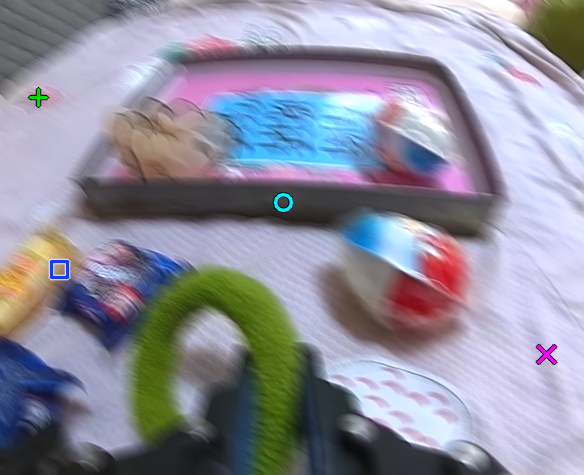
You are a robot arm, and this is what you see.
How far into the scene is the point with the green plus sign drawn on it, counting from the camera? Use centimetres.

The point with the green plus sign drawn on it lies at roughly 43.6 centimetres from the camera.

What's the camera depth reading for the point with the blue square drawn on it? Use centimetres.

From the viewpoint of this photo, the point with the blue square drawn on it is 19.8 centimetres away.

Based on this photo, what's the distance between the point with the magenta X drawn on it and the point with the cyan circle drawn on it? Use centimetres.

A string stretched from the point with the magenta X drawn on it to the point with the cyan circle drawn on it would measure 18.0 centimetres.

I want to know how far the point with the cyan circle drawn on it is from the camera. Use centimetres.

The camera sees the point with the cyan circle drawn on it at a depth of 22.2 centimetres.

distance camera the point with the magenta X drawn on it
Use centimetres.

The point with the magenta X drawn on it lies at roughly 14.9 centimetres from the camera.

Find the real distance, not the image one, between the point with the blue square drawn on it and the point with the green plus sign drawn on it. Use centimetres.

Going straight from the point with the blue square drawn on it to the point with the green plus sign drawn on it covers 42.5 centimetres.

